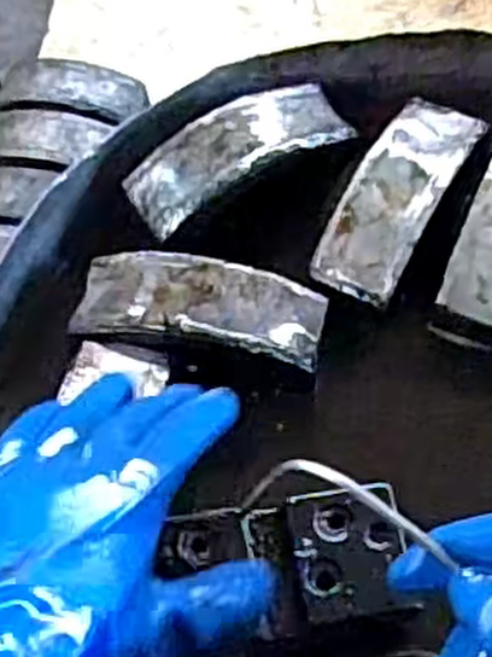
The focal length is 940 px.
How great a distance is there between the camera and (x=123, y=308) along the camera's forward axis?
0.595m

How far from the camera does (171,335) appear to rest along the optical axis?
1.913ft

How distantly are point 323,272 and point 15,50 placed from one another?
32.63 inches

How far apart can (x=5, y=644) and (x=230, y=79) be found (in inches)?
18.00

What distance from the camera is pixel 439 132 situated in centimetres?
64.7

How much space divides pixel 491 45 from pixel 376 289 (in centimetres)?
21.2

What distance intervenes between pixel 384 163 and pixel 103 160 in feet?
0.625

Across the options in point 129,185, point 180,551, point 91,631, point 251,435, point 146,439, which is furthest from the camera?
point 129,185

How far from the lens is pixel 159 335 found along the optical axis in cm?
58.4

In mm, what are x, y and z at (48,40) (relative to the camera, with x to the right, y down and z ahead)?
(-258, -377, 1298)

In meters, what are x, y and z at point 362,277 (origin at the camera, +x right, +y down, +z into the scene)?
(0.076, -0.033, 0.611)

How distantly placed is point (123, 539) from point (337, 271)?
0.278 meters

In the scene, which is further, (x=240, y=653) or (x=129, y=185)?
(x=129, y=185)

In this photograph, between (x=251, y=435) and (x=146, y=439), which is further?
(x=251, y=435)

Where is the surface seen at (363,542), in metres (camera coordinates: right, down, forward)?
(0.064, 0.117, 0.507)

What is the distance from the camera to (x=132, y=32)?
1.300 m

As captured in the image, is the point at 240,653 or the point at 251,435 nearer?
the point at 240,653

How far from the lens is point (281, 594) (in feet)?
1.622

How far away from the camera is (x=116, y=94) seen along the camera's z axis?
1.017 meters

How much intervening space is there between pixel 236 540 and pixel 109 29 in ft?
3.144

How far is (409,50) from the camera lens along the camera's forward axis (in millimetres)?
695

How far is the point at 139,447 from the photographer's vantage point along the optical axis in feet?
1.401

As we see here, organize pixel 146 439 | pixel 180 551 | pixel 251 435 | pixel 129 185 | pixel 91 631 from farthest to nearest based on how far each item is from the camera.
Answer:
pixel 129 185, pixel 251 435, pixel 180 551, pixel 146 439, pixel 91 631
